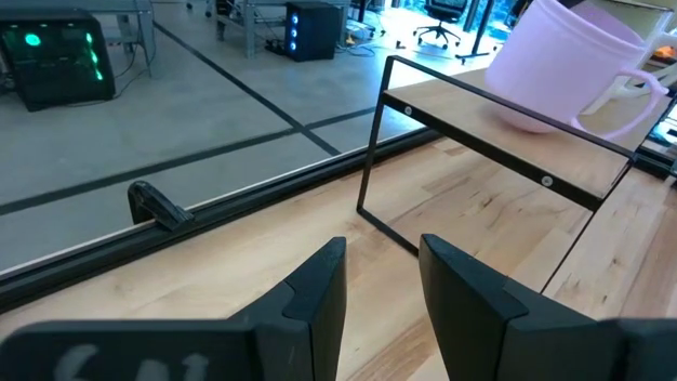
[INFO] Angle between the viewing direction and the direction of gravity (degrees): 54°
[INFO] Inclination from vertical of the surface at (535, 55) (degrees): 3°
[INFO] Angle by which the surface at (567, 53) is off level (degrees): 85°
